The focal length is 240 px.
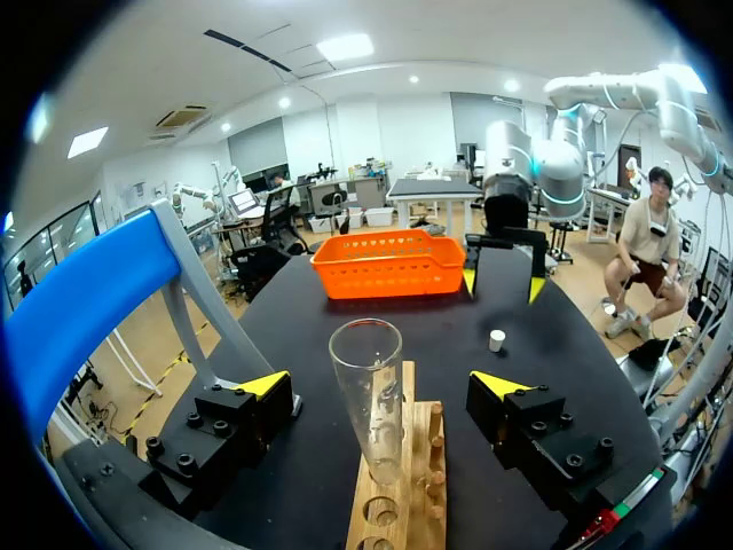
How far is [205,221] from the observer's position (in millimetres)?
2592

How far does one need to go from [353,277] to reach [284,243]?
4.335 feet

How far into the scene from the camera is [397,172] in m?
4.627

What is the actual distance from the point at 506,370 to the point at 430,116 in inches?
208.88

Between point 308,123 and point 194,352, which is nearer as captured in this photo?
point 194,352

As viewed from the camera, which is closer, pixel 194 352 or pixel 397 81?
pixel 194 352

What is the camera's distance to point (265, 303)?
0.498 metres

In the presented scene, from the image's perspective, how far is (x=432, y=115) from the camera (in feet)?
13.183

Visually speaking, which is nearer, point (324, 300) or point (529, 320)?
point (529, 320)

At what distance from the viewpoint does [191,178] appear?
11.932ft

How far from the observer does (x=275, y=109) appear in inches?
138.67

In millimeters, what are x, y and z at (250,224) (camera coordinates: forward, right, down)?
(1649, -987, -485)

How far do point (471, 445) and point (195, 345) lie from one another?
0.344 meters

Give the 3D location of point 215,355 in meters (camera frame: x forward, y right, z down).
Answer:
(0.356, -0.293, 0.125)

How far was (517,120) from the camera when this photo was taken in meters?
3.827

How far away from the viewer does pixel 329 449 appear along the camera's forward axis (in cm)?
21.7

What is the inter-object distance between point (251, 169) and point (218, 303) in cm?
626.8

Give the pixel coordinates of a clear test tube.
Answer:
(369, 395)
